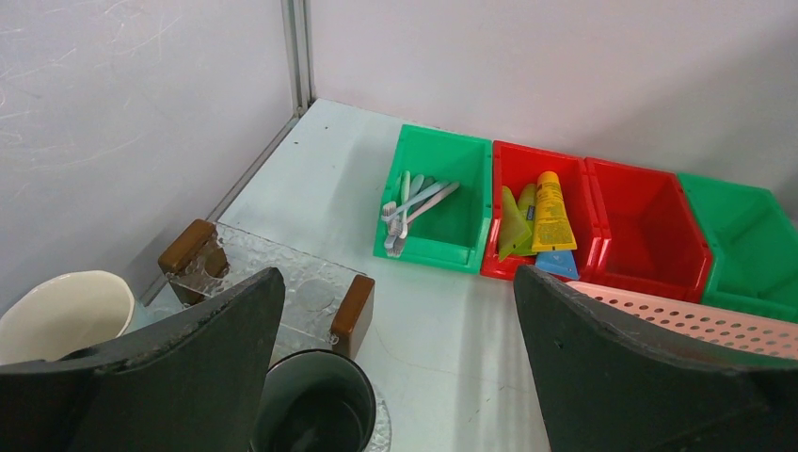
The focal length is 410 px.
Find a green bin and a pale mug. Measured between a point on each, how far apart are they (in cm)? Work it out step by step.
Green bin: at (433, 254), depth ≈ 45.0 cm
Pale mug: at (61, 315), depth ≈ 30.8 cm
Difference across the image ≈ 29.9 cm
Depth difference = 45.0 − 30.8 = 14.2 cm
Straight-line distance = √(difference across the image² + depth difference²) = √(29.9² + 14.2²) = 33.1 cm
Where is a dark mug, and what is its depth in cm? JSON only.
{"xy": [315, 414], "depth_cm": 35.4}
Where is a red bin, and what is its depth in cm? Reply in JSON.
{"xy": [492, 263], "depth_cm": 44.6}
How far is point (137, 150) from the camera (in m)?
0.41
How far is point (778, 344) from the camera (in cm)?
39.6
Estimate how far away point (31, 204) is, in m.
0.32
